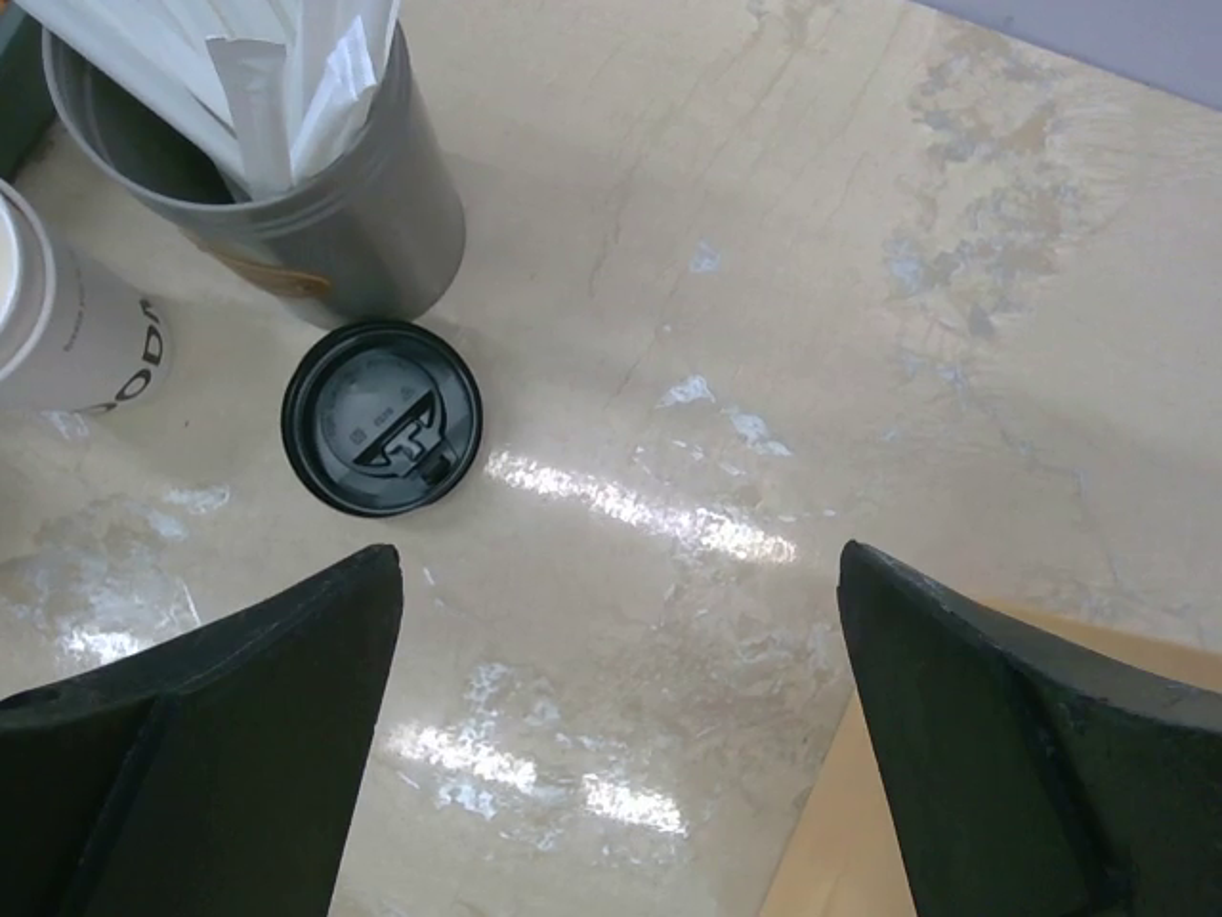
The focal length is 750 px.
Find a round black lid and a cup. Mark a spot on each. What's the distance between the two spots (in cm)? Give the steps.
Round black lid: at (384, 411), depth ~ 36.1 cm
Cup: at (83, 339), depth ~ 28.8 cm
Difference across the image ~ 9.7 cm
Depth difference = 36.1 - 28.8 = 7.3 cm
Distance = sqrt(difference across the image**2 + depth difference**2) = sqrt(9.7**2 + 7.3**2) = 12.1 cm
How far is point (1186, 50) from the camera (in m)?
0.41
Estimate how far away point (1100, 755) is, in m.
0.07
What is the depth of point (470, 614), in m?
0.37
